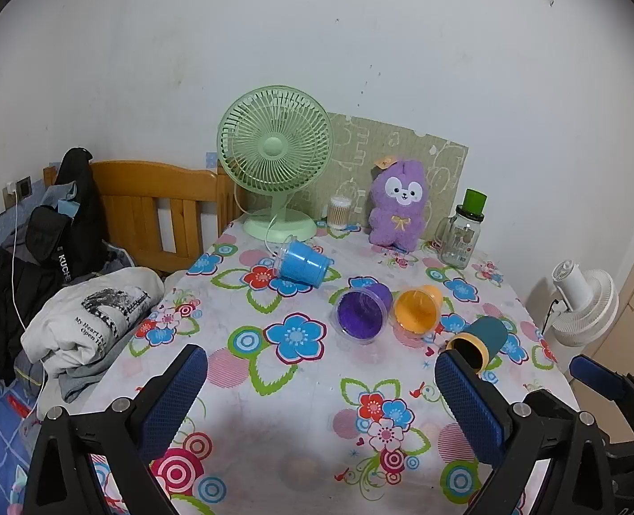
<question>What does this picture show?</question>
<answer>A table with a floral cloth holds a green fan, a purple plush toy, a glass jar with a green lid and several colourful cups, with black robot grippers in the foreground.</answer>
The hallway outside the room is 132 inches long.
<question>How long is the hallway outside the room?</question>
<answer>132 inches</answer>
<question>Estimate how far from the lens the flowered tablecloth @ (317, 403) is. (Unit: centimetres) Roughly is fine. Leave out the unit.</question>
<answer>28</answer>
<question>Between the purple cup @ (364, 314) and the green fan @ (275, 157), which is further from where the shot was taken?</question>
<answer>green fan</answer>
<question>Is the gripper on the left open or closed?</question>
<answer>It is open, with its jaws spread apart.</answer>
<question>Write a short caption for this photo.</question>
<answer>A robot's grippers reach toward cups on a table with a floral cloth.</answer>
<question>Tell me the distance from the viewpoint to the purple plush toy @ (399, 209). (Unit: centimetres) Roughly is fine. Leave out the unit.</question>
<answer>60</answer>
